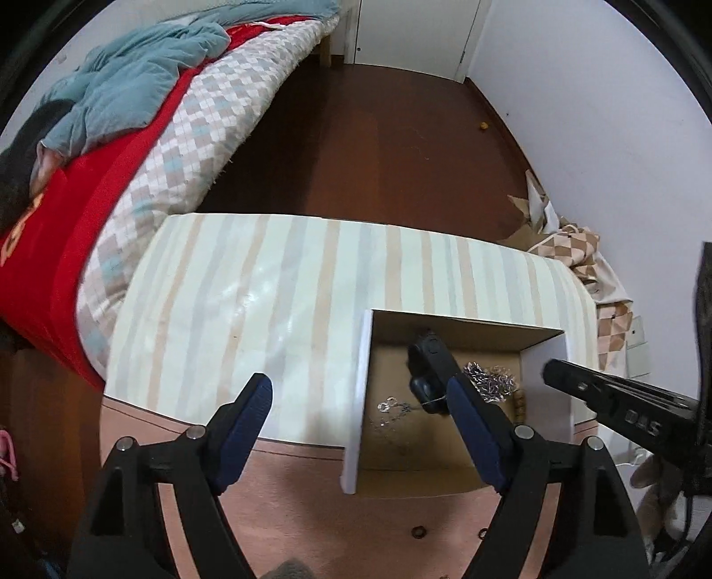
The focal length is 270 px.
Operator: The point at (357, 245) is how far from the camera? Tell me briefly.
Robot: Measured from the camera, the point at (357, 245) is 10.8 in away.
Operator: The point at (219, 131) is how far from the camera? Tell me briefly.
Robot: Measured from the camera, the point at (219, 131) is 13.5 in away.
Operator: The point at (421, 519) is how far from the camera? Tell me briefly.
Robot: Measured from the camera, the point at (421, 519) is 7.0 in away.
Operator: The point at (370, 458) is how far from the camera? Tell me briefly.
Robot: Measured from the camera, the point at (370, 458) is 7.8 in away.
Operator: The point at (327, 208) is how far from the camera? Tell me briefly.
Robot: Measured from the camera, the point at (327, 208) is 33.4 in away.
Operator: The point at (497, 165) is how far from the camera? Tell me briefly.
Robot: Measured from the camera, the point at (497, 165) is 42.1 in away.
